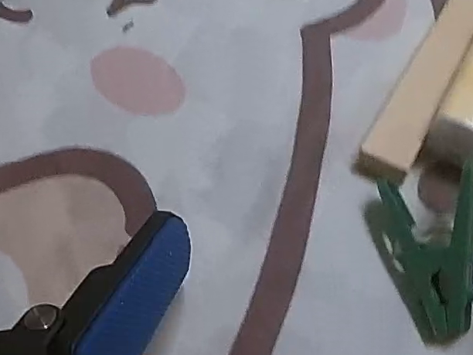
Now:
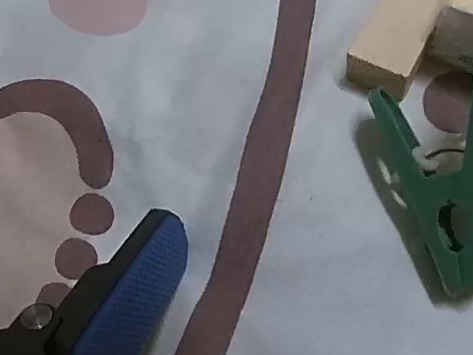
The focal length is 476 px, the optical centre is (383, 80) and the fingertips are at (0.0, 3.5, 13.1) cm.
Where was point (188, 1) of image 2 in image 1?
[219, 91]
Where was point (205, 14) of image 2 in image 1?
[234, 104]
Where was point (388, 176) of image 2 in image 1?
[391, 248]
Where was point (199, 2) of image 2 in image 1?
[229, 93]
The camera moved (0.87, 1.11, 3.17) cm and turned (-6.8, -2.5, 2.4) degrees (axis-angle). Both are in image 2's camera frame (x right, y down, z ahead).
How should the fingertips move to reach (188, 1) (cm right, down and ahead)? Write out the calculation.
Same point in image 1: (219, 91)
Lens distortion: too large to triangulate
Depth by eye ≈ 13.9 cm
Right of the camera ≈ -6.1 cm
Down from the camera ≈ -2.5 cm
Offset = (right, down, depth) - fingertips = (-6.1, -2.5, 13.9) - (0.0, 3.5, 13.1) = (-6.1, -6.0, 0.8) cm
If I closed now, would that point be between the fingertips? no
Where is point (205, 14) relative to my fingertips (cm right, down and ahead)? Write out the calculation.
Same point in image 1: (234, 104)
Lens distortion: too large to triangulate
Depth by eye ≈ 13.7 cm
Right of the camera ≈ -5.4 cm
Down from the camera ≈ -2.0 cm
Offset = (right, down, depth) - fingertips = (-5.4, -2.0, 13.7) - (0.0, 3.5, 13.1) = (-5.4, -5.5, 0.6) cm
If I closed now, would that point be between the fingertips? no
